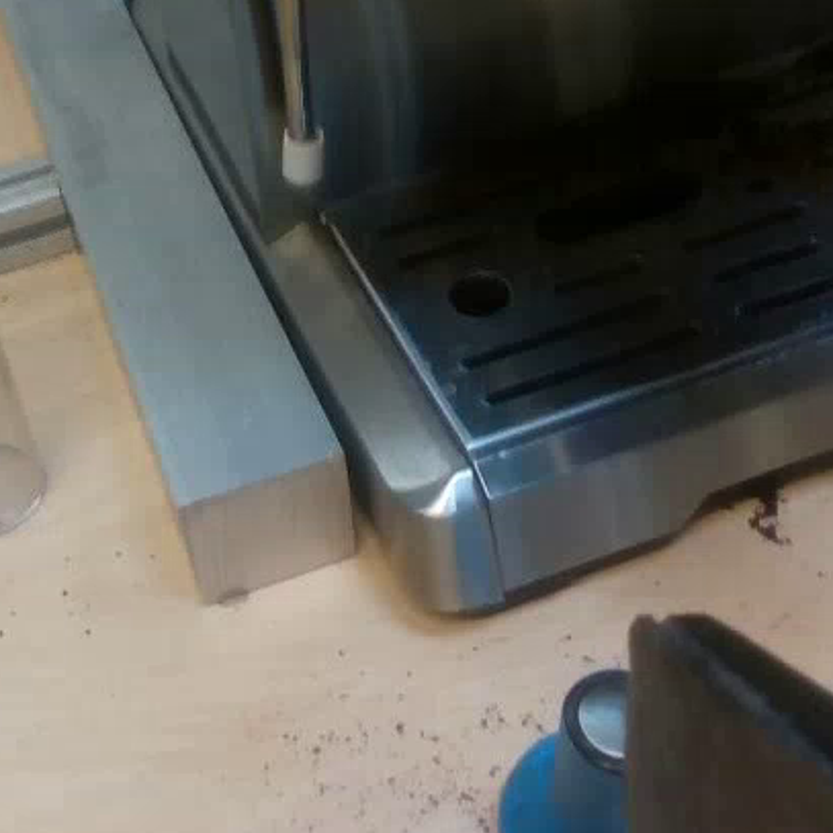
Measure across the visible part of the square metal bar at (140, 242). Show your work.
Physical size ≈ 5.0 cm
Opposite edges: (89, 261), (226, 213)
Apparent size = sqrt((226 - 89)^2 + (261 - 213)^2) = 145 px
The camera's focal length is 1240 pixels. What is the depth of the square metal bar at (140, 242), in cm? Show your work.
Depth = focal length * physical size / apparent size = 1240 * 5.0 / 145 = 42.8 cm
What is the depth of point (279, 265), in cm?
40.8
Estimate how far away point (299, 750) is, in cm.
35.4
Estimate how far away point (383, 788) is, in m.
0.344
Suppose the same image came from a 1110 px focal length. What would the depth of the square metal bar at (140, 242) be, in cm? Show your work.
Depth = focal length * physical size / apparent size = 1110 * 5.0 / 145 = 38.3 cm
